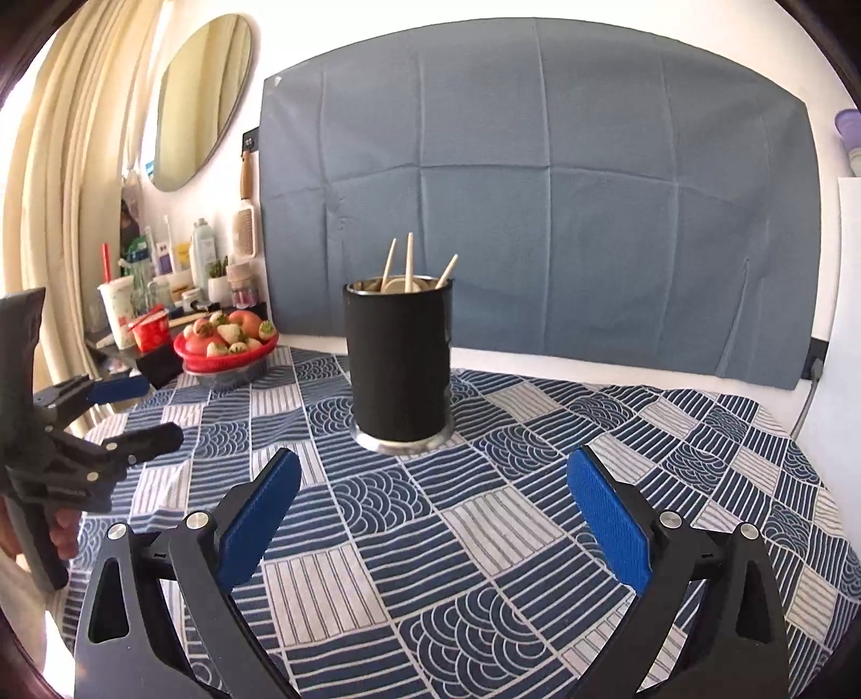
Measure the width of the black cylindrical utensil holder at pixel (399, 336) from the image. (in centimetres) ~10 centimetres
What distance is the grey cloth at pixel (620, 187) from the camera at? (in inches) ~15 inches
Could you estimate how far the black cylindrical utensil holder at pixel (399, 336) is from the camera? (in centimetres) ~29 centimetres
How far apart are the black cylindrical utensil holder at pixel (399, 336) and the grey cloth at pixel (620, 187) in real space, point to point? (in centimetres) ~40 centimetres
